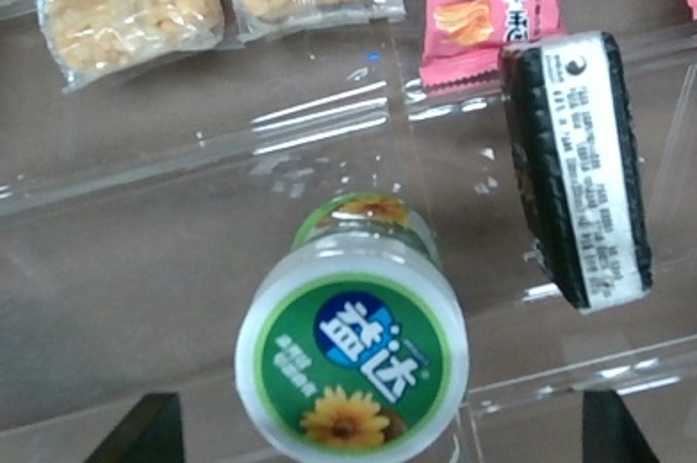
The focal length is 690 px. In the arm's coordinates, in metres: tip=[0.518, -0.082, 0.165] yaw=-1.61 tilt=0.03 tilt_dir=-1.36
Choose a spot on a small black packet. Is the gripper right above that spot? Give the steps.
Small black packet: pixel (564, 89)
Where the gripper would land: (389, 387)
Error right in the picture ≈ 0.046 m
Error up in the picture ≈ 0.068 m
Picture right, in the arm's axes = (cos(yaw), sin(yaw)) = (cos(-1.61), sin(-1.61)) = (-0.039, -0.999)
Picture up, in the arm's axes = (-sin(yaw), cos(yaw)) = (0.999, -0.039)
Move = error right × picture right + error up × picture up = 0.046 × (-0.039, -0.999) + 0.068 × (0.999, -0.039) = (0.066, -0.049) m
Target = tip + move = (0.518, -0.082) + (0.066, -0.049) = (0.584, -0.131) m
Distance to move = √(0.066² + (-0.049)²) = 0.082 m
Lined up (within 0.02 m)? 0.082 ≥ 0.02, so no
